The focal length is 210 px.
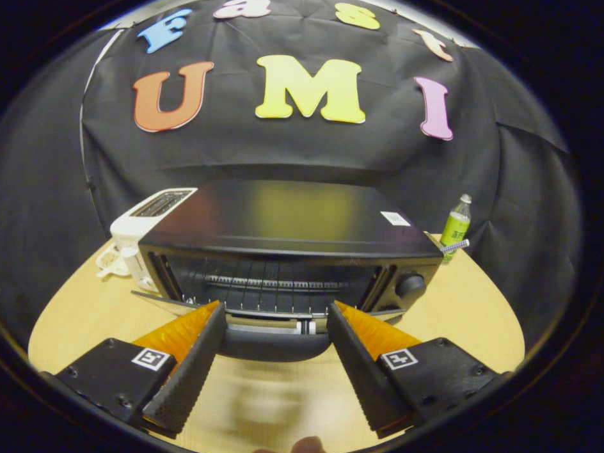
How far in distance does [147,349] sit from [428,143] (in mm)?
854

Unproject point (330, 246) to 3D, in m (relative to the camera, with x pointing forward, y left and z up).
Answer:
(0.179, -0.025, -0.020)

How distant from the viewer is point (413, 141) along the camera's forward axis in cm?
59.1

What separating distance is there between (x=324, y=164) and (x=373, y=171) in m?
0.164

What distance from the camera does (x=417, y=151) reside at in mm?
606

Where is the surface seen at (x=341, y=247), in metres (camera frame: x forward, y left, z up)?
(0.179, -0.034, -0.021)

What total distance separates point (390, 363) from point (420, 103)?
33.06 inches

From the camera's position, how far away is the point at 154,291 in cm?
29.3

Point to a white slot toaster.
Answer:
(146, 226)

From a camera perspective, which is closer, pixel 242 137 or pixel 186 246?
pixel 186 246

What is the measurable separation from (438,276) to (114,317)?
68.9 centimetres

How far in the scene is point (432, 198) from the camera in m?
0.688

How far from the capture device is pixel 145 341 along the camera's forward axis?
6.9 cm

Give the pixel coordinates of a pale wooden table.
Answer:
(459, 316)

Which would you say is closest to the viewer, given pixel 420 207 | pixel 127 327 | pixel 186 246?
pixel 186 246

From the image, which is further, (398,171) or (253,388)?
(398,171)

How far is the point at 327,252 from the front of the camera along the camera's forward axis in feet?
0.564

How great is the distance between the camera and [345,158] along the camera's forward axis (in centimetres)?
60.6

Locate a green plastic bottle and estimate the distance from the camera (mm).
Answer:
(455, 226), 401 mm

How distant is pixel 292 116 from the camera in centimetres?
54.8
